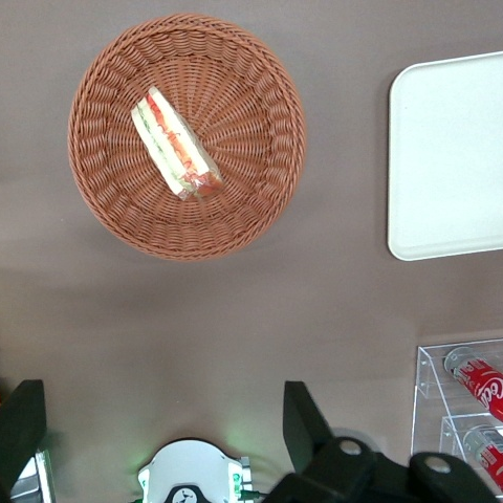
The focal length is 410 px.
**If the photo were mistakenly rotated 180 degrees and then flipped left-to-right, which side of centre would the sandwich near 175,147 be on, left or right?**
left

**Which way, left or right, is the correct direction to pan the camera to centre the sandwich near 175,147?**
left

